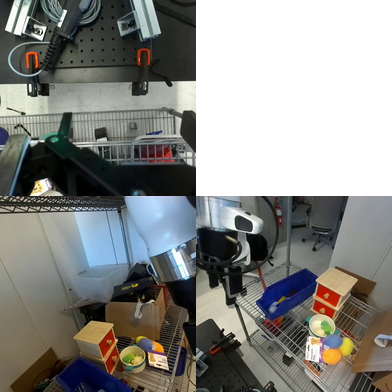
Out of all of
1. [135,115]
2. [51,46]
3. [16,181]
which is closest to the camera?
[16,181]

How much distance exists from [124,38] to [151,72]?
0.105m

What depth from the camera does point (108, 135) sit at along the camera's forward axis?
1220 mm

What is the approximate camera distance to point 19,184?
8.5cm

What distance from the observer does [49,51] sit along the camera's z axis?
0.450 metres

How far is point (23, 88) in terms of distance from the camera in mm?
1317

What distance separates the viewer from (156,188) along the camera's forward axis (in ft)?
0.265

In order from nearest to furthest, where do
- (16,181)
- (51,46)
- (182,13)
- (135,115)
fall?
(16,181) < (51,46) < (182,13) < (135,115)

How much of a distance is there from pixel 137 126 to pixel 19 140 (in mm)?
1176

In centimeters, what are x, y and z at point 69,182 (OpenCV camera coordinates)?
(-1.4, 4.1, 9.7)

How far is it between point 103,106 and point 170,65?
831 millimetres

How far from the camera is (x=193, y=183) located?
83mm

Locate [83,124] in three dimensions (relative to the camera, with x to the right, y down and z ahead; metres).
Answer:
(-0.089, 0.162, 1.214)

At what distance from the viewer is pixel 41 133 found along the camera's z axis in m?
1.312

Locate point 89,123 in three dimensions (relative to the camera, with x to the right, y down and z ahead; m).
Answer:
(-0.053, 0.151, 1.213)

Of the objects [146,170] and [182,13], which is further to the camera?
[182,13]

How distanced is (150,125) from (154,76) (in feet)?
2.636

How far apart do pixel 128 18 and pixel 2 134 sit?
830mm

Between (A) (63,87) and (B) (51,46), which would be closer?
(B) (51,46)

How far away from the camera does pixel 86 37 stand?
1.585 ft

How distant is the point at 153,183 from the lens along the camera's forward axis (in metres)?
0.082

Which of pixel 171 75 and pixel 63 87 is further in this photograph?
pixel 63 87

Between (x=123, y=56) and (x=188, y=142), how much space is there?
0.356m
